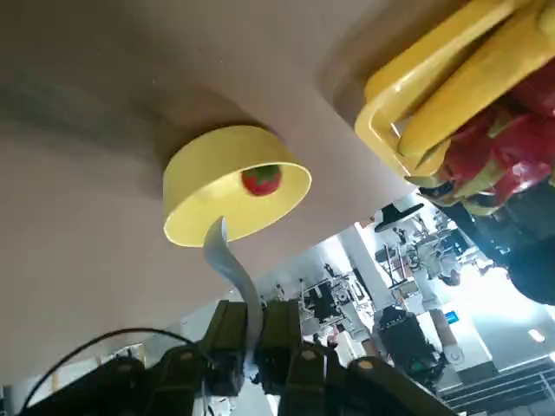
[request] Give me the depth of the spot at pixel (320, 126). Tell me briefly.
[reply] Close to 29.0cm.
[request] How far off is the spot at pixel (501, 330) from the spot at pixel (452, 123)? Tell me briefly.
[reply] Looks like 660.9cm.
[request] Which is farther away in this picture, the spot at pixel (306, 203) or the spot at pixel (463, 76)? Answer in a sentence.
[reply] The more distant is the spot at pixel (306, 203).
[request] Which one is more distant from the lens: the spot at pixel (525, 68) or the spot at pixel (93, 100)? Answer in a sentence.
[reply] The spot at pixel (525, 68) is the more distant one.
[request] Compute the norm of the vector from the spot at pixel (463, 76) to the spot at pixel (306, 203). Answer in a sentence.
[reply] It's about 22.8cm.
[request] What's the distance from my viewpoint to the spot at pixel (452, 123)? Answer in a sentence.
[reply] The spot at pixel (452, 123) sits about 29.1cm away.
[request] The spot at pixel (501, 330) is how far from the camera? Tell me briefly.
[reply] Estimated at 549.9cm.
